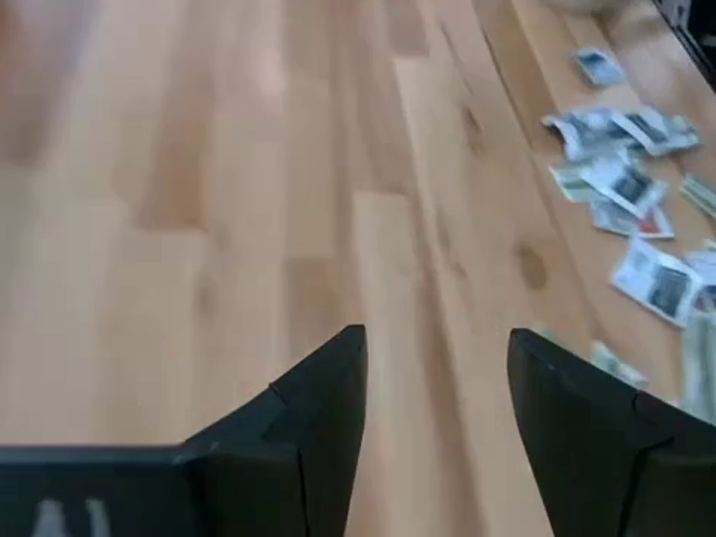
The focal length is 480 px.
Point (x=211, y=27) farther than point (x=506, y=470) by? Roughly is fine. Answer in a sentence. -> Seen from the camera, point (x=211, y=27) lies further off than point (x=506, y=470) by about 15 centimeters.
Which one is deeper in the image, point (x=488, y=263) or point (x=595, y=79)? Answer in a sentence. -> Of point (x=595, y=79) and point (x=488, y=263), the one sitting further away is point (x=595, y=79).
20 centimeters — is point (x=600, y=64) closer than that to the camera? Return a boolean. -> false
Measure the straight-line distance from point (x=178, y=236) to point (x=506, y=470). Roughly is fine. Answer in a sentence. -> Going straight from point (x=178, y=236) to point (x=506, y=470) covers 21 centimeters.
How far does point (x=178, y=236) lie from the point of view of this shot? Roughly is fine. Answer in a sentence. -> Looking through the camera, point (x=178, y=236) is about 27 centimeters away.
